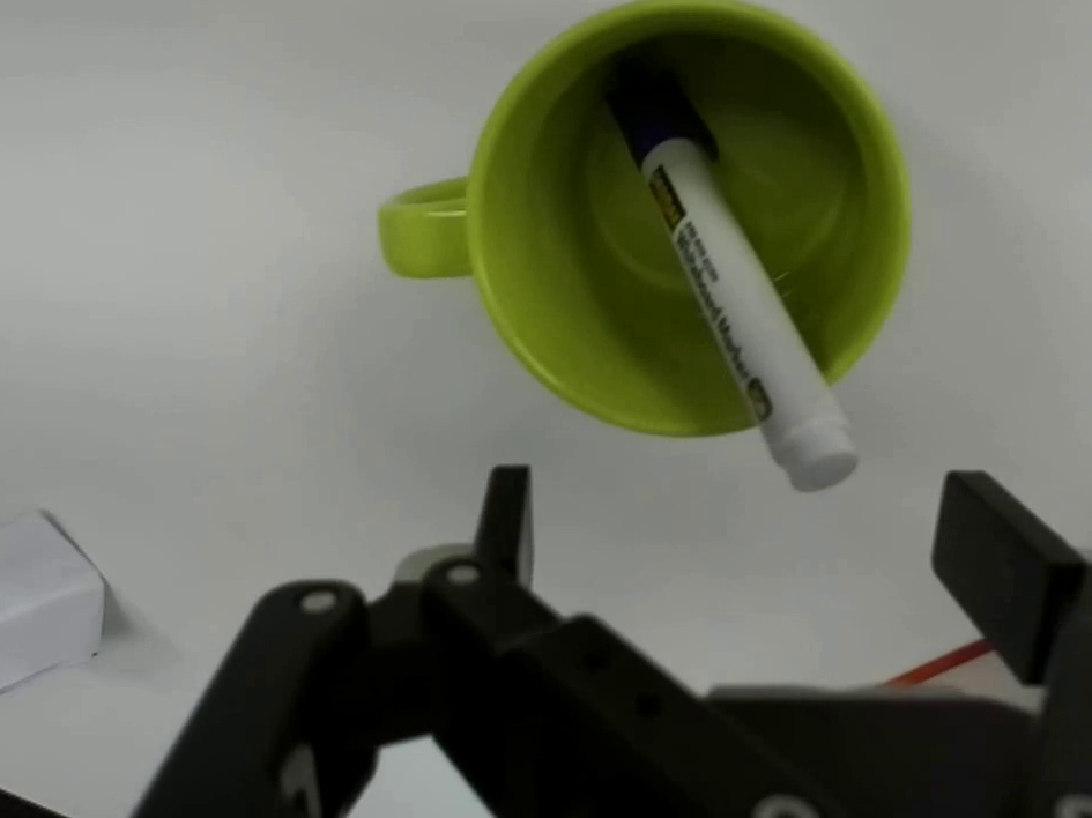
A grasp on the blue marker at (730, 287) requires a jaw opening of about 1.5 centimetres.
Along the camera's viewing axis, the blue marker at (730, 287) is 16.9 centimetres out.
